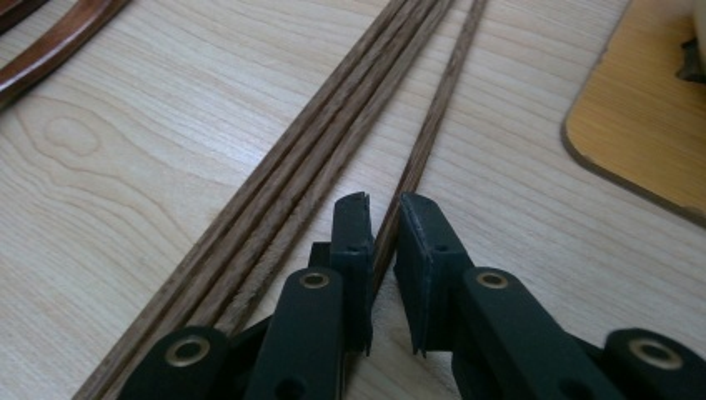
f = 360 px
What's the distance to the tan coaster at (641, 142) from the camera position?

11.8 centimetres.

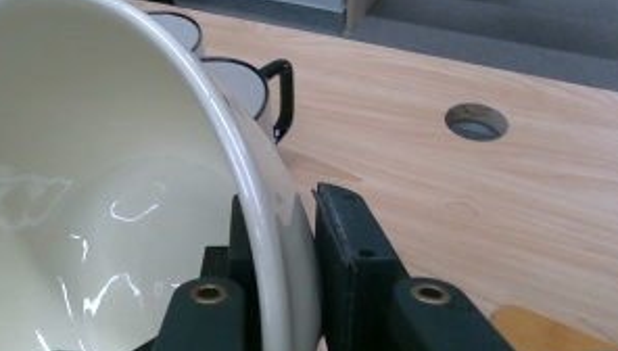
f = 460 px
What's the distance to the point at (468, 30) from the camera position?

162.3 centimetres.

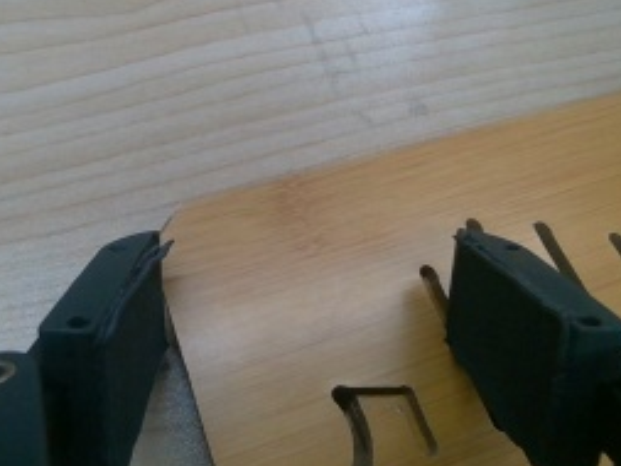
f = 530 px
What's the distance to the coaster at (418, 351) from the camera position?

9.6 centimetres.

